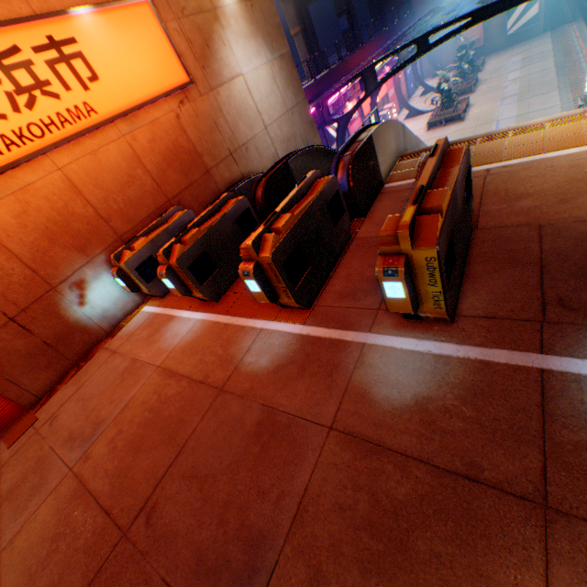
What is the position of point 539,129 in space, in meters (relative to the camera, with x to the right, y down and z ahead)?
(4.18, -2.78, 4.98)

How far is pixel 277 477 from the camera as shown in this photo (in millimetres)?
2537

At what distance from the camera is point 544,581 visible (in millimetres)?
1565

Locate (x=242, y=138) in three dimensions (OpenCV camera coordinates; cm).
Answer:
(-151, -460, 868)

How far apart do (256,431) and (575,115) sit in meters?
6.96

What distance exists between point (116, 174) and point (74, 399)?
14.3 feet

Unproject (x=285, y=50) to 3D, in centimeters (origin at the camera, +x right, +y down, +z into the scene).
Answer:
(-27, -834, 1009)

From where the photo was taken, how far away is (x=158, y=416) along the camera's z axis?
12.1ft

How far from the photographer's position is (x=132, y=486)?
10.1 ft

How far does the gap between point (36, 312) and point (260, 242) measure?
447 cm

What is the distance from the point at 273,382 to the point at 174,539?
5.20ft

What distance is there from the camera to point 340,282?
416 cm

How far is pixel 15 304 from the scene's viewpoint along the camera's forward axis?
4.87 m

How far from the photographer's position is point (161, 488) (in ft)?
9.58

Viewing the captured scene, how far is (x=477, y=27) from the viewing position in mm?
32750

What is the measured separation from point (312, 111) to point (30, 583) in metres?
21.3

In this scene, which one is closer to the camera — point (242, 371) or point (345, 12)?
point (242, 371)

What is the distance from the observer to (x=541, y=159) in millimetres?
4363

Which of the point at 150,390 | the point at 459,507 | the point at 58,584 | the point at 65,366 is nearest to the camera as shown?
the point at 459,507

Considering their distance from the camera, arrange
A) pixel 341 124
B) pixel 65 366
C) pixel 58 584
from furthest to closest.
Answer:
1. pixel 341 124
2. pixel 65 366
3. pixel 58 584

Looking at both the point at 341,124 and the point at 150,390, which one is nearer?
the point at 150,390

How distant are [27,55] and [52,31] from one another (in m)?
0.68
